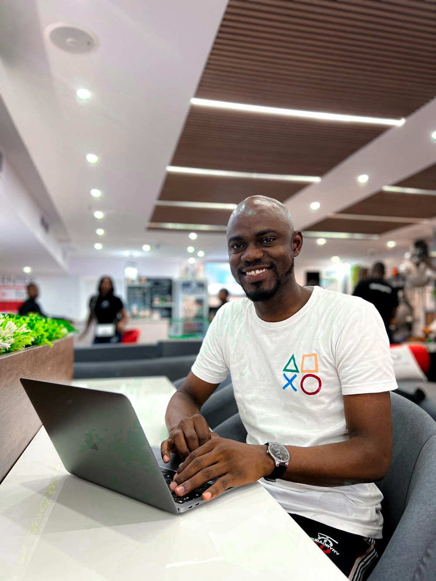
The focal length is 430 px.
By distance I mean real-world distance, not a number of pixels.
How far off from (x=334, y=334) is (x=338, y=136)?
3703 mm

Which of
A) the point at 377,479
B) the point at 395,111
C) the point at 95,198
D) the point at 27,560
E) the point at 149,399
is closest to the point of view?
the point at 27,560

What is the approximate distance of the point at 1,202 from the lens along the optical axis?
16.9 feet

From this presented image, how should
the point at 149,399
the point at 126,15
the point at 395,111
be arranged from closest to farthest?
the point at 149,399, the point at 126,15, the point at 395,111

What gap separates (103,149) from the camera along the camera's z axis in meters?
4.34

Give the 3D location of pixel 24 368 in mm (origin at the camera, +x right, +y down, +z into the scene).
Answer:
(-522, 210, 1148)

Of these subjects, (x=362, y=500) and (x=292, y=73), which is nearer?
(x=362, y=500)

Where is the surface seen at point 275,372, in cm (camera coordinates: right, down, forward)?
(16, 23, 118)

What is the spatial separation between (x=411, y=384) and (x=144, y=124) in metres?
3.22

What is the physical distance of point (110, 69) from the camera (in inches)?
115

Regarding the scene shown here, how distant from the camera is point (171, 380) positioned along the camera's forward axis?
3811 mm

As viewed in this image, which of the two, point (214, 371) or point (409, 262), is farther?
point (409, 262)

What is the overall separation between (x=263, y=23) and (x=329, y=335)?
2.32m

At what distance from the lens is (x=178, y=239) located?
975 centimetres

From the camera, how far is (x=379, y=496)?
41.1 inches

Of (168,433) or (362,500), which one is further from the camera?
(168,433)

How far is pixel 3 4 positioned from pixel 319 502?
2890mm

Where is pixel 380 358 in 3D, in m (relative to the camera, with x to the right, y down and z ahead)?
(0.40, 0.16, 1.03)

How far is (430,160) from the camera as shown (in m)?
4.78

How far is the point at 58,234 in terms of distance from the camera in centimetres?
943

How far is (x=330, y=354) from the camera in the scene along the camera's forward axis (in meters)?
1.12

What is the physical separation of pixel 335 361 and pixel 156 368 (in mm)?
2792

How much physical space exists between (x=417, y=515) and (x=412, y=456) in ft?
0.77
